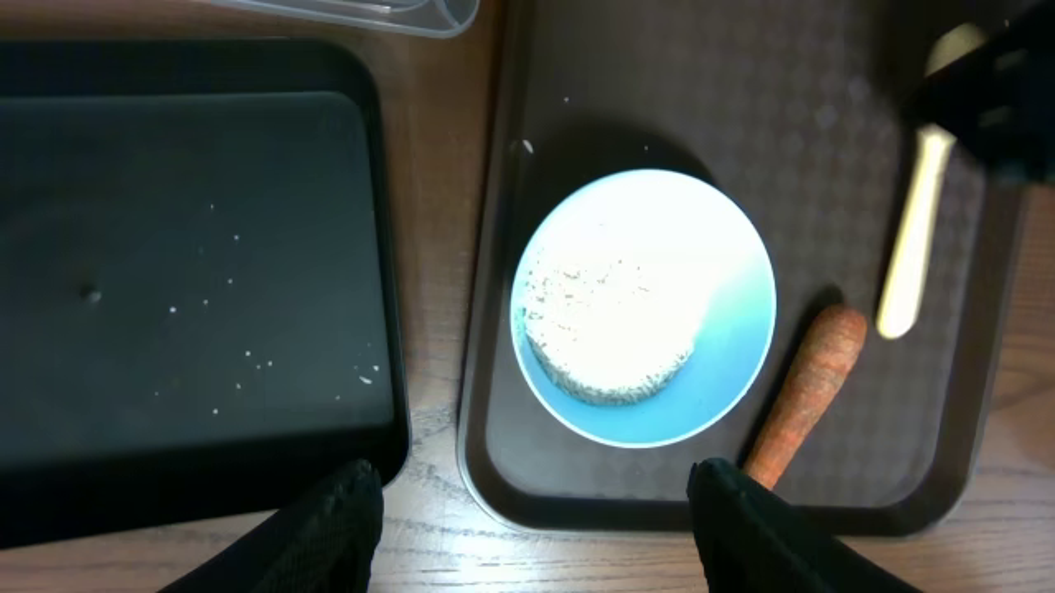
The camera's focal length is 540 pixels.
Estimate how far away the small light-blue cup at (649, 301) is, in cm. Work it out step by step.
Actual size ≈ 12.4 cm
Endpoints: (545, 406), (740, 211)
Apparent size = √((740 - 545)² + (406 - 211)²) = 276 px
Distance from the camera = focal length · actual size / apparent size = 540 · 12.4 / 276 = 24.3 cm
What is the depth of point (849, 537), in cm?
30.0
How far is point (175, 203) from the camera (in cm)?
23.5
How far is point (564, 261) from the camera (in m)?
0.257
